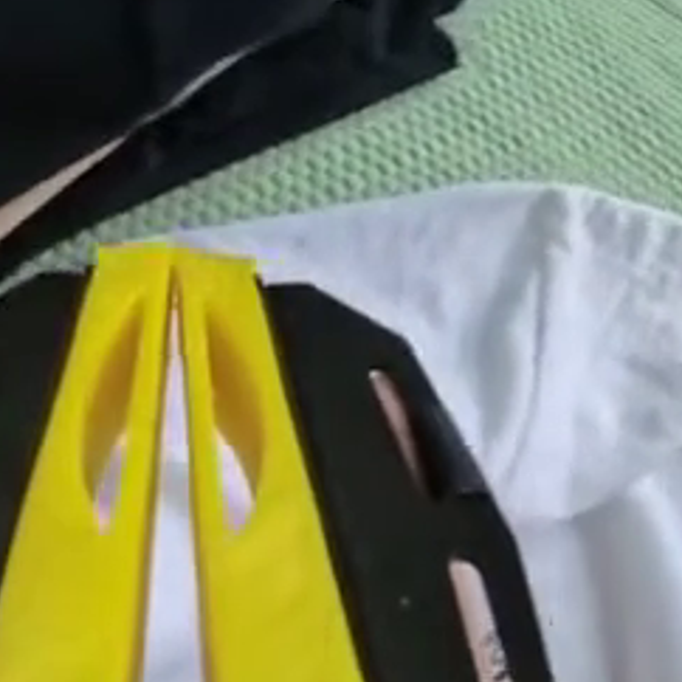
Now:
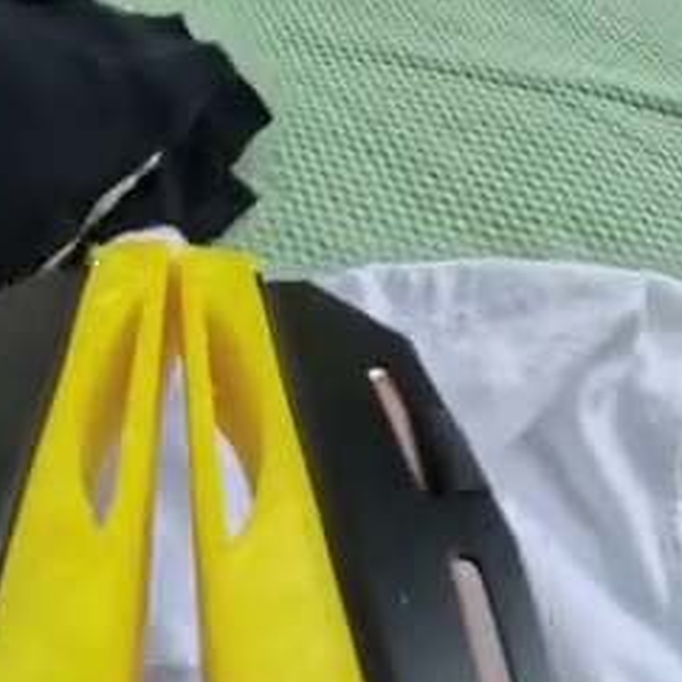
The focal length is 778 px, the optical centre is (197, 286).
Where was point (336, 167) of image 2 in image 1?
[543, 63]
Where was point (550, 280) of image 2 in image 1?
out of view
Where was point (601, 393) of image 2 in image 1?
out of view
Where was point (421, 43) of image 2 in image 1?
out of view
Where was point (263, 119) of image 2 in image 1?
out of view
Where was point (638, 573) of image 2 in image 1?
out of view
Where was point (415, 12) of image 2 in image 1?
out of view
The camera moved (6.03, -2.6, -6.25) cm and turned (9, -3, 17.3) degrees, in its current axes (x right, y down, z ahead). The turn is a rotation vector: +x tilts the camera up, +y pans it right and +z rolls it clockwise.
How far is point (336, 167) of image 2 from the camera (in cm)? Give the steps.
Match in image 1: (543, 63)
Lens distortion: too large to triangulate
Depth by eye ≈ 34.7 cm
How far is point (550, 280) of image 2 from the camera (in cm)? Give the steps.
Match in image 1: out of view, so can't triangulate
Depth by eye ≈ 27.5 cm
